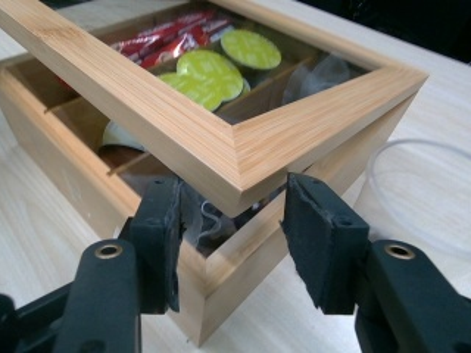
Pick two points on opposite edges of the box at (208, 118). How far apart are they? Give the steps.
Real size ≈ 28.8 cm
Endpoints: (8, 118), (399, 118)
Apparent size = 399 − 8 = 391 px
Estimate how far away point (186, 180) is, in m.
0.11
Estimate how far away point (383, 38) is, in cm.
47.6
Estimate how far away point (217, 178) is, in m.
0.09
